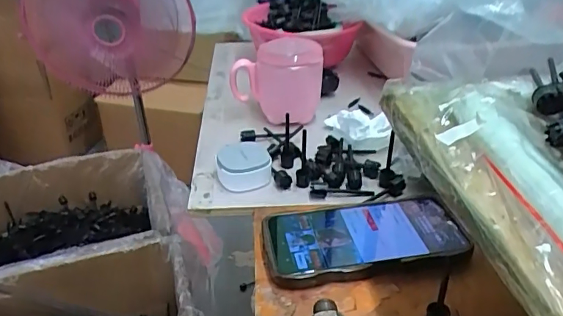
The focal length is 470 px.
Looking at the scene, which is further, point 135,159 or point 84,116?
point 84,116

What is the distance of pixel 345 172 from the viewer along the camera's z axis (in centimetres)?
47.8

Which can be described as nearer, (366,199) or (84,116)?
(366,199)

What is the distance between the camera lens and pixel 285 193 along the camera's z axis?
47.1cm

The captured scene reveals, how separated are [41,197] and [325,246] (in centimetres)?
84.0

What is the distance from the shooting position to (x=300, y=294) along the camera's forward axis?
35.3 centimetres

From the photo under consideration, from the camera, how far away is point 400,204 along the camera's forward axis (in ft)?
1.408

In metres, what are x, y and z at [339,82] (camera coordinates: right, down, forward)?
(0.080, -0.104, 0.650)

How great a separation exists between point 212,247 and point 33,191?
403mm

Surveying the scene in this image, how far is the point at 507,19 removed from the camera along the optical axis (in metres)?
0.333

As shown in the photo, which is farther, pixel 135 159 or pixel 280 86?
pixel 135 159

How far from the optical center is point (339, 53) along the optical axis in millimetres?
739

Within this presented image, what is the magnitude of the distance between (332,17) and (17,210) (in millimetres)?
783

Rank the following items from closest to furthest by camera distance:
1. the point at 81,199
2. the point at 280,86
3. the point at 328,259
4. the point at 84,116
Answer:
1. the point at 328,259
2. the point at 280,86
3. the point at 81,199
4. the point at 84,116

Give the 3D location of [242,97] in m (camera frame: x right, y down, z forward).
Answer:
(-0.050, -0.076, 0.590)

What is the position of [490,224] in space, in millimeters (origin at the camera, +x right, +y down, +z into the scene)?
(98, 31, 219)

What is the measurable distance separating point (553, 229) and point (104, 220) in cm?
95.7

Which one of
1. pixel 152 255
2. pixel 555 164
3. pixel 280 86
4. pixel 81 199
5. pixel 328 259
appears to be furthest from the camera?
pixel 81 199

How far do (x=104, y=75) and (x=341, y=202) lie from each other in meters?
0.869

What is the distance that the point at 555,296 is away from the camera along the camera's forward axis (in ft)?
0.585

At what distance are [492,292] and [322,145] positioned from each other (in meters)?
0.241

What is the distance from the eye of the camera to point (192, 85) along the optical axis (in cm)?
142.4

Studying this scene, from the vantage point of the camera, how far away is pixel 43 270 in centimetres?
75.0
